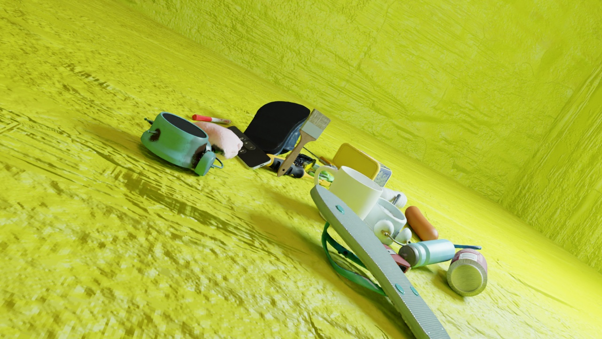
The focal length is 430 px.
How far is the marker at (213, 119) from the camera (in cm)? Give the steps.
Opposite edges: (192, 116), (230, 122)
Real span across the view ≈ 8.5 cm
Span in the image = √((230 - 192)² + (122 - 116)²) = 38 px
Depth = focal length · real span / span in the image = 430 · 8.5 / 38 = 96.2 cm
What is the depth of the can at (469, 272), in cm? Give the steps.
Opposite edges: (466, 248), (466, 296)
Real span across the view ≈ 8.4 cm
Span in the image = 296 - 248 = 48 px
Depth = focal length · real span / span in the image = 430 · 8.4 / 48 = 75.2 cm
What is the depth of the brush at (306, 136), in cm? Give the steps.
Opposite edges: (322, 114), (277, 176)
Real span across the view ≈ 14.2 cm
Span in the image = √((322 - 277)² + (176 - 114)²) = 77 px
Depth = focal length · real span / span in the image = 430 · 14.2 / 77 = 79.3 cm
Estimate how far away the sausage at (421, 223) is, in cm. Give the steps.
Opposite edges: (407, 207), (433, 239)
Real span across the view ≈ 9.5 cm
Span in the image = √((433 - 407)² + (239 - 207)²) = 41 px
Depth = focal length · real span / span in the image = 430 · 9.5 / 41 = 99.6 cm
